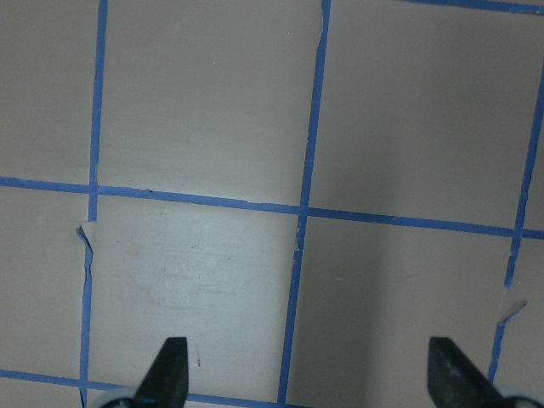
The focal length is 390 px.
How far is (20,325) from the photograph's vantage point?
0.47 m

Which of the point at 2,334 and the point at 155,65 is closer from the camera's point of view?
the point at 155,65

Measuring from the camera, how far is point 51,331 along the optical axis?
472 millimetres

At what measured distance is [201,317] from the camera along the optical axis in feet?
1.52

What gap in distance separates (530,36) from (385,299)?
32.6cm

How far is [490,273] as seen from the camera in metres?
0.45

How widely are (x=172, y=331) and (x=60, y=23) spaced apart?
0.37 m

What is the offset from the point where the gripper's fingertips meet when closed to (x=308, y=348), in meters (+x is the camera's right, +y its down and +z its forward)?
(0.027, 0.113, 0.304)

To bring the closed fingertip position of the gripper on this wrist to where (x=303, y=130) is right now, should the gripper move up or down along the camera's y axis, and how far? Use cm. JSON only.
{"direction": "up", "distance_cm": 13.9}

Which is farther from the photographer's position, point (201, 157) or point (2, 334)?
point (2, 334)

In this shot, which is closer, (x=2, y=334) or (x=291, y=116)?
(x=291, y=116)

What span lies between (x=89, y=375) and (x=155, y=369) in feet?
1.42

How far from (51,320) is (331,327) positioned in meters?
0.33

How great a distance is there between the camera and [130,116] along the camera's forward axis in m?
0.44

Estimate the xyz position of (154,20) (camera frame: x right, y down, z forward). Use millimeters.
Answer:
(-132, -199, 427)

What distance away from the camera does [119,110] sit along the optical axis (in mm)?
439

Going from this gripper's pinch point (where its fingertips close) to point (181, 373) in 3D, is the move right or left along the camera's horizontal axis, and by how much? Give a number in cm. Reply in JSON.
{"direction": "left", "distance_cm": 4.4}

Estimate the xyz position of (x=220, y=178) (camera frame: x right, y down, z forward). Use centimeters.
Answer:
(-6.2, -2.8, 44.4)

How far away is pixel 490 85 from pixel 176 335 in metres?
0.45

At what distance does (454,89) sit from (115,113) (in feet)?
1.23

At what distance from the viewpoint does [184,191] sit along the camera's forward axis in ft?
1.47

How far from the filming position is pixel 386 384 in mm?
467

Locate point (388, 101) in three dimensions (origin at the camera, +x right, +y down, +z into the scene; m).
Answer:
(0.123, -0.111, 0.429)

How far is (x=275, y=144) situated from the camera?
0.44 m

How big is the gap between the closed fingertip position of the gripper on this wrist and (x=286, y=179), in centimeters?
29.4
